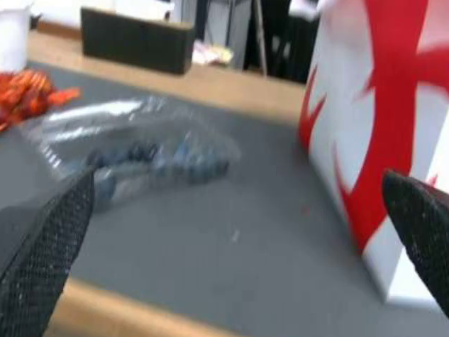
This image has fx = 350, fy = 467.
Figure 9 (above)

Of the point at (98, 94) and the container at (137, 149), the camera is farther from the point at (98, 94).
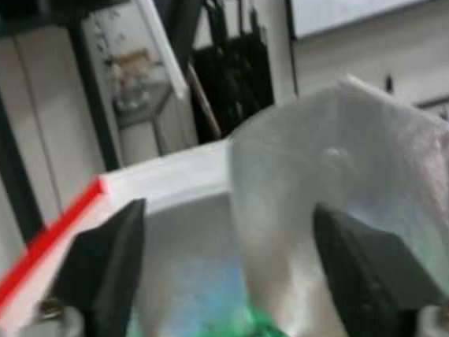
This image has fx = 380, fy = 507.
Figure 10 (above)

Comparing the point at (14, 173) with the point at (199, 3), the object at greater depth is the point at (199, 3).
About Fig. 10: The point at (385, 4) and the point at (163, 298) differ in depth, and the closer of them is the point at (163, 298).
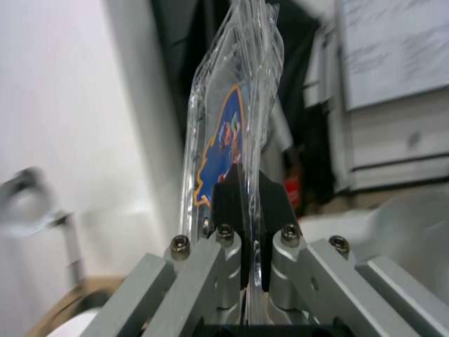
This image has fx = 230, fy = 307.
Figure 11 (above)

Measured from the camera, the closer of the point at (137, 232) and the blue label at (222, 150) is the blue label at (222, 150).
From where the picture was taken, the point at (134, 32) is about 0.750 metres away.
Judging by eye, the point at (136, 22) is 0.762 metres from the camera.
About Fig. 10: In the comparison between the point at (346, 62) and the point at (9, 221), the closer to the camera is the point at (9, 221).
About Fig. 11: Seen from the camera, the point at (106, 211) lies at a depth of 0.855 metres.
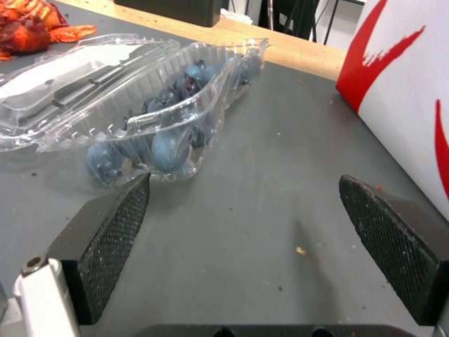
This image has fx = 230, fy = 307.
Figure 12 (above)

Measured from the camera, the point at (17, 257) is 0.101 metres away.
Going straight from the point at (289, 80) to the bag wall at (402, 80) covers 0.149 metres.
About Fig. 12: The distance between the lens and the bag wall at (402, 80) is 0.198 metres.
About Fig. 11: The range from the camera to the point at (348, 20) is 1.968 metres.
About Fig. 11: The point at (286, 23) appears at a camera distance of 1.075 metres.
